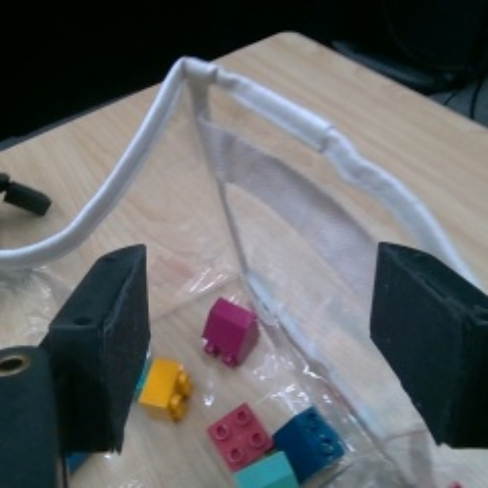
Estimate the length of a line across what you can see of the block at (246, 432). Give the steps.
Actual size ≈ 3.0 cm
Opposite edges: (220, 450), (261, 423)
Size in the image = √((261 - 220)² + (450 - 423)²) = 49 px
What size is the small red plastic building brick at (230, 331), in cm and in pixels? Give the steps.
Actual size ≈ 3.8 cm
Opposite edges: (220, 356), (241, 307)
Size in the image = √((241 - 220)² + (356 - 307)²) = 53 px
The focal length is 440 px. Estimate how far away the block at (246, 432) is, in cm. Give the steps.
Distance = focal length × actual size / size in the image = 440 × 3.0 / 49 = 26.9 cm
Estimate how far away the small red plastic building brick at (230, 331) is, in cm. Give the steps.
Distance = focal length × actual size / size in the image = 440 × 3.8 / 53 = 31.5 cm
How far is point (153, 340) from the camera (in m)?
0.340
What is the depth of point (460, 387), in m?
0.072
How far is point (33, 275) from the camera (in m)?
0.391
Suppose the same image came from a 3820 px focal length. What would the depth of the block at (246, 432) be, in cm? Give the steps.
Distance = focal length × actual size / size in the image = 3820 × 3.0 / 49 = 233.9 cm
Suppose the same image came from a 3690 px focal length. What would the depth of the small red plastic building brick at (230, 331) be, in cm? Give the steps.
Distance = focal length × actual size / size in the image = 3690 × 3.8 / 53 = 264.6 cm
